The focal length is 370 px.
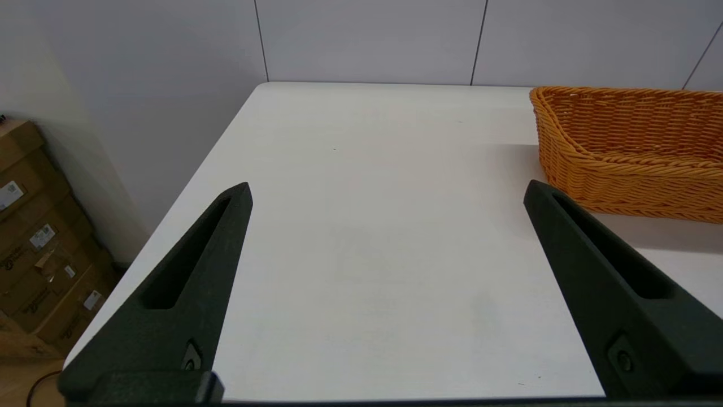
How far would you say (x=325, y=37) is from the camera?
653 millimetres

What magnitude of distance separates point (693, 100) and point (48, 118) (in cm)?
120.4

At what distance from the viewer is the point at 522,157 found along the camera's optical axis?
52.6 centimetres

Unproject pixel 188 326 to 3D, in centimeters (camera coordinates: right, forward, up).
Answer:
(-3.7, 7.4, -2.4)

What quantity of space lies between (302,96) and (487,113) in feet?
1.071

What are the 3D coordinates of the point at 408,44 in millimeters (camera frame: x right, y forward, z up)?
(75, 661, 299)

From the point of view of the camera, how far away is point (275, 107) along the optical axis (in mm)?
620

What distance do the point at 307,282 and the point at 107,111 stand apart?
0.712 meters

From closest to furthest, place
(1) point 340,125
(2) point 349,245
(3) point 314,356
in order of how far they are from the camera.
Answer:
(3) point 314,356 < (2) point 349,245 < (1) point 340,125

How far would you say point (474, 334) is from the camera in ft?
1.024

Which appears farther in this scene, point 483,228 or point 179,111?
point 179,111

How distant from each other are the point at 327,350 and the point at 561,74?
674 millimetres

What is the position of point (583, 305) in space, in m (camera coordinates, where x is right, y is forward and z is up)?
(0.055, 0.091, -0.024)

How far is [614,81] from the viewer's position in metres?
0.692

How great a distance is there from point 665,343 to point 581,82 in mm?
775

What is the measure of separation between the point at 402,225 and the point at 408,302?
101mm

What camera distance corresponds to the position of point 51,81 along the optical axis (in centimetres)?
74.3

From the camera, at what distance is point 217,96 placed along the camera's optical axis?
2.418 feet

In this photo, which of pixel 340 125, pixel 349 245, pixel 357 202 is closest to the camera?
pixel 349 245

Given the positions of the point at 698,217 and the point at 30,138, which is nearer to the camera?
the point at 698,217

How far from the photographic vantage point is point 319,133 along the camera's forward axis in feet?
1.832

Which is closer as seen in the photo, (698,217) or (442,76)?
(698,217)

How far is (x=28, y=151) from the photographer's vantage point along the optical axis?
2.813ft
